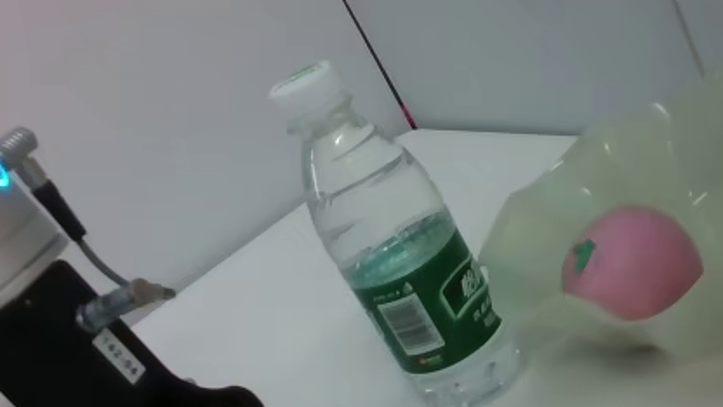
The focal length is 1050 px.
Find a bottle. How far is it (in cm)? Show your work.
Location: (398, 263)
Edge pixels: (299, 73), (483, 401)
Apparent size = √((483 - 299)² + (401 - 73)²) = 376 px
Actual size ≈ 17.9 cm
Distance = focal length · actual size / apparent size = 1050 · 17.9 / 376 = 50.0 cm
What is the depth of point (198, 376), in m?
0.71
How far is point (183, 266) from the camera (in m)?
0.89
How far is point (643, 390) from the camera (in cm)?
46.6
